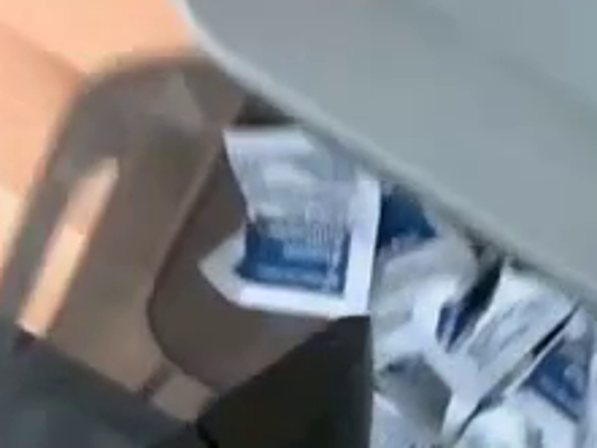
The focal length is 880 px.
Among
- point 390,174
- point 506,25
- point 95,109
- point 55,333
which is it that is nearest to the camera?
point 390,174

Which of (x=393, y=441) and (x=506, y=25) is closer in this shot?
(x=506, y=25)

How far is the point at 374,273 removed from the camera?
0.771 feet

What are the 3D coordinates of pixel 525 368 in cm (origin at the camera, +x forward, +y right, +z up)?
(23.0, 6.1, -3.9)

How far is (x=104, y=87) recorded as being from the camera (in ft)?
0.831

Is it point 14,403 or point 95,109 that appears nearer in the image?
point 95,109

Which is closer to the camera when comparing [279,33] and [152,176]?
[279,33]

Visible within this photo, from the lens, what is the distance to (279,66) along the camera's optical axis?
0.154m

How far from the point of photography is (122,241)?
0.891ft

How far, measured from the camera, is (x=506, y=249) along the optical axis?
0.144 metres

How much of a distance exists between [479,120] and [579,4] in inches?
1.63

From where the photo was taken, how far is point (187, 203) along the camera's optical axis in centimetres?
25.9

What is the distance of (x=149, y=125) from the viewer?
0.253 m

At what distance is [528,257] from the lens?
0.143 meters

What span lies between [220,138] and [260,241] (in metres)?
0.031

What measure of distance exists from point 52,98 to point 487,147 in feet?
0.455

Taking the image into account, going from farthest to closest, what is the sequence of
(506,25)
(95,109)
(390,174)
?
(95,109) > (506,25) > (390,174)

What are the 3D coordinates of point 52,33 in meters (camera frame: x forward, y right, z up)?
(0.252, -0.066, 0.053)

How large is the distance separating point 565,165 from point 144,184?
12.4 centimetres

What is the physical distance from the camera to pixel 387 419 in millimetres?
256

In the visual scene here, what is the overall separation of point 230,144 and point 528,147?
3.23 inches

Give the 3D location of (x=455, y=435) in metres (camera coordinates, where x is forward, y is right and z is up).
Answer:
(0.240, 0.044, -0.059)
